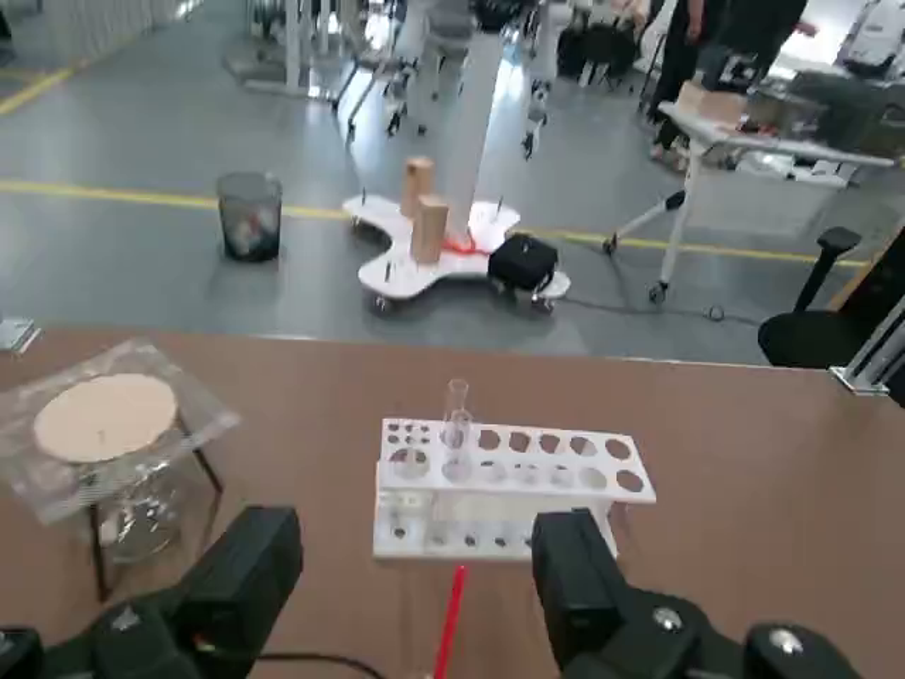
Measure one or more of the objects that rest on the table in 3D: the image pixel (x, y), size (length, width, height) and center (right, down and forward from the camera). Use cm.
white test tube rack: [516, 473], [22.1, 10.9, 10.0], [4.6, 12.6, 48.1] cm

